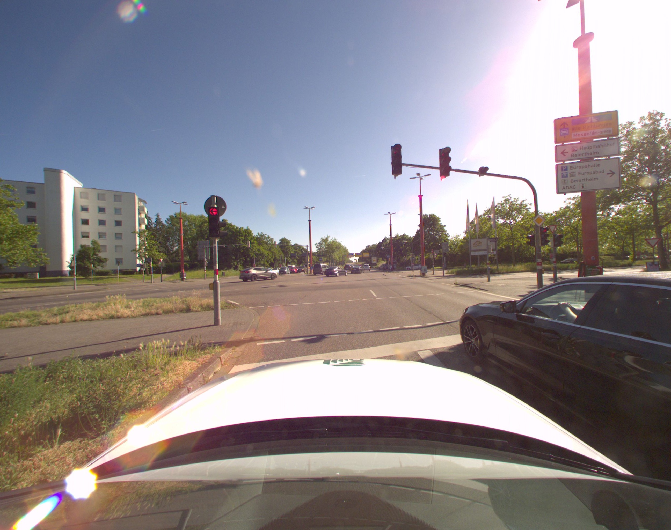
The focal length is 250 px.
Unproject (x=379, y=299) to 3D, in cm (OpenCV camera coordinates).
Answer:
(178, 159, 1128)

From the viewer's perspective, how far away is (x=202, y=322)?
7.15 meters

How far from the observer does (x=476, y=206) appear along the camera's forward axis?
120 ft

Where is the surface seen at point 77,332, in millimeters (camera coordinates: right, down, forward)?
(-6904, 1776, 6592)

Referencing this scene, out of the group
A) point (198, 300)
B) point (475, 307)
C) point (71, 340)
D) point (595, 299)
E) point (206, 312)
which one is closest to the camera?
point (595, 299)

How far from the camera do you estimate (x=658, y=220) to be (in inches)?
865

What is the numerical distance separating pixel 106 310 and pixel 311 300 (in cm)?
728

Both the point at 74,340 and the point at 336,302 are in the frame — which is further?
the point at 336,302

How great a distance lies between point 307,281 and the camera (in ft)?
80.1

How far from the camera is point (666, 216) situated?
815 inches

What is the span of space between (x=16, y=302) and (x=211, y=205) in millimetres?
18670

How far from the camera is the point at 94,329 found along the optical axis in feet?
22.5

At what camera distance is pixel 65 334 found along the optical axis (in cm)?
631

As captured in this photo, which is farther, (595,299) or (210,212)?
(210,212)

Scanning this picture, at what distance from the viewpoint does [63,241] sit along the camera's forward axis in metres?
48.2

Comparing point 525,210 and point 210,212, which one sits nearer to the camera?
point 210,212

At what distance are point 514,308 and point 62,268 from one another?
71.2m

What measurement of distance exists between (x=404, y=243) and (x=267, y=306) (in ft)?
217

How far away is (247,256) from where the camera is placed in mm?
72081

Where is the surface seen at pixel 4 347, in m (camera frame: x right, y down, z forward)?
(-7.23, 1.79, 5.40)

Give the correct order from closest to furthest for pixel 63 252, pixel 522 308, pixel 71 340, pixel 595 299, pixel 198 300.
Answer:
pixel 595 299, pixel 522 308, pixel 71 340, pixel 198 300, pixel 63 252

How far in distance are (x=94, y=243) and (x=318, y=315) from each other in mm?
57237

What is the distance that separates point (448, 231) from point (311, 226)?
37.7m
